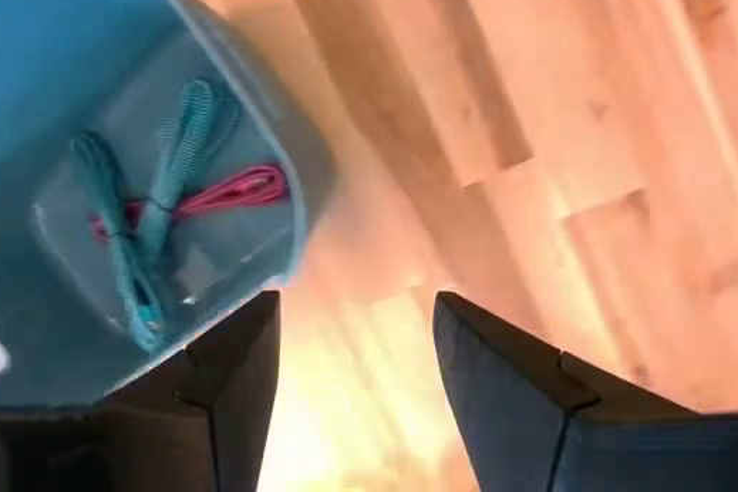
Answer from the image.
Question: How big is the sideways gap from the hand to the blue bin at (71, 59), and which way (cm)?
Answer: 16.0 to the left

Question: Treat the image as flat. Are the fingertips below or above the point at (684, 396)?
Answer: above

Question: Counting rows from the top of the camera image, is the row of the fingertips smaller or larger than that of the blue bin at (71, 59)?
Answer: larger

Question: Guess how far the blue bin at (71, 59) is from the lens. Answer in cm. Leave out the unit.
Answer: 27.0

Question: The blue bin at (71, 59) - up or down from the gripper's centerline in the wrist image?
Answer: up

